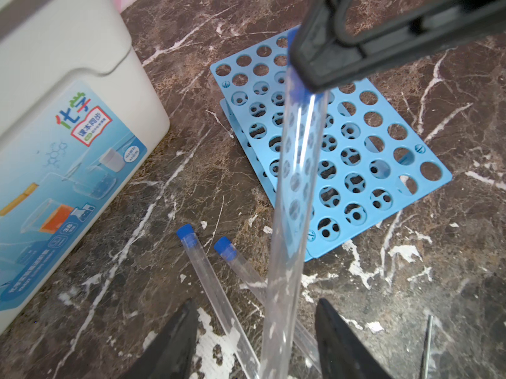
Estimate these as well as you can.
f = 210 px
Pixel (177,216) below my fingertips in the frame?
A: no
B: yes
A
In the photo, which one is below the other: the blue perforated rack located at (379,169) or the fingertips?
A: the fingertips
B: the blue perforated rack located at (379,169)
A
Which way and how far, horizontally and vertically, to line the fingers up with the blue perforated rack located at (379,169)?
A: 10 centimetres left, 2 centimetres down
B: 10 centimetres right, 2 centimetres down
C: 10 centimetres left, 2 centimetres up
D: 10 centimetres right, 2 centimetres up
D
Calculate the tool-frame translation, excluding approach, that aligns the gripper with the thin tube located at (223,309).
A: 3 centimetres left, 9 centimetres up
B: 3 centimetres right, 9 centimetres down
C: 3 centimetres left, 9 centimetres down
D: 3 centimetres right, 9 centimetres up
C
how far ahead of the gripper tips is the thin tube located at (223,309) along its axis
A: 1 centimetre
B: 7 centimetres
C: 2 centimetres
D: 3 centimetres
B
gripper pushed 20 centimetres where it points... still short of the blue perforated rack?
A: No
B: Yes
A
